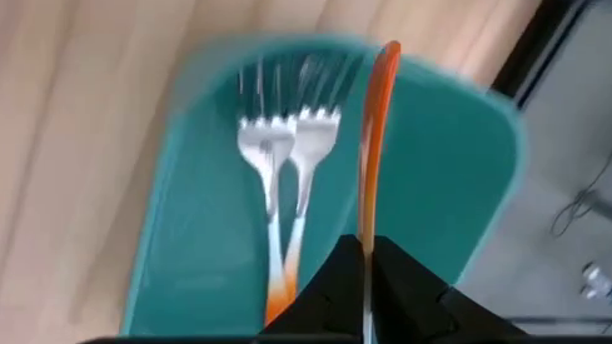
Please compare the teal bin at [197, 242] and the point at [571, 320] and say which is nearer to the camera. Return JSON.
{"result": "teal bin at [197, 242]"}
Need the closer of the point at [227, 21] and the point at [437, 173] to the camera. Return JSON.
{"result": "point at [227, 21]"}
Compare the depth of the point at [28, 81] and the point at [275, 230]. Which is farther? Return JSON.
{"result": "point at [275, 230]"}
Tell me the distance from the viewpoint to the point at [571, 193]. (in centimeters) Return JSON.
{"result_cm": 212.2}
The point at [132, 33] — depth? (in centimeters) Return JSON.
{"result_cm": 15.8}
